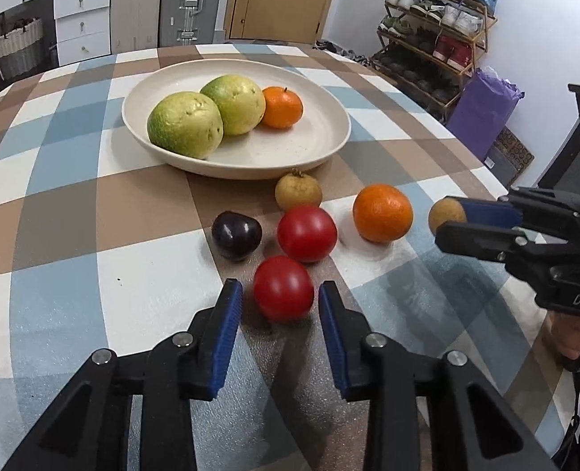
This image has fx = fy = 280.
Give me the range from the camera to point (157, 97). I need it in cm. -> About 25 cm.
How much distance separates the camera from point (453, 14) (cm)? -> About 102 cm.
What's the distance to point (77, 85) from the camera position (cm)? -> About 26 cm.
Estimate how far from the lens point (181, 4) is. I need it in cm. -> About 117 cm.
How far is point (130, 302) from where the picture was taken (cm)? -> About 13 cm.
Quick one: how much further out is point (461, 106) than point (56, 151) (cm)? -> About 111 cm.
